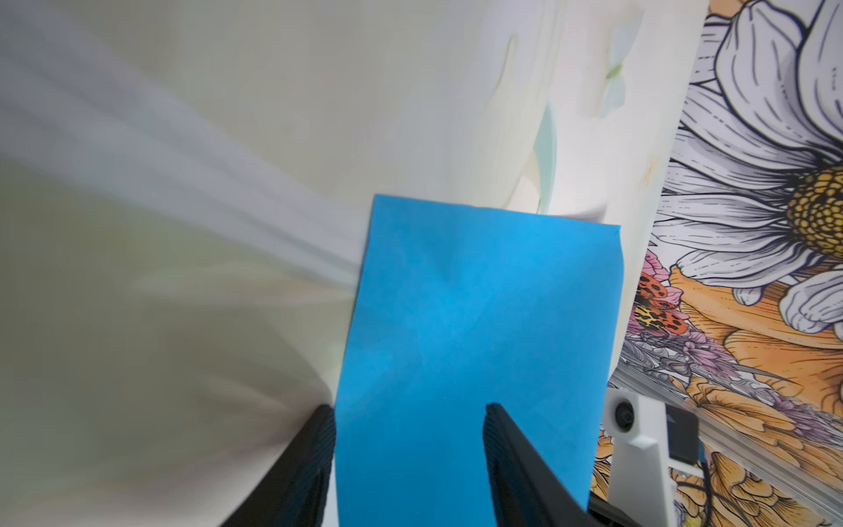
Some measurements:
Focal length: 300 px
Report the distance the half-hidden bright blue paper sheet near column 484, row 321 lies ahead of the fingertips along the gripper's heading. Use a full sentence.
Projected onto the approach axis, the distance from the fingertips to the half-hidden bright blue paper sheet near column 484, row 321 comes to 3.2 cm.
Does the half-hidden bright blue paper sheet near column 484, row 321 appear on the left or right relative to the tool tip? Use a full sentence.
Relative to the end effector, the half-hidden bright blue paper sheet near column 484, row 321 falls on the right.
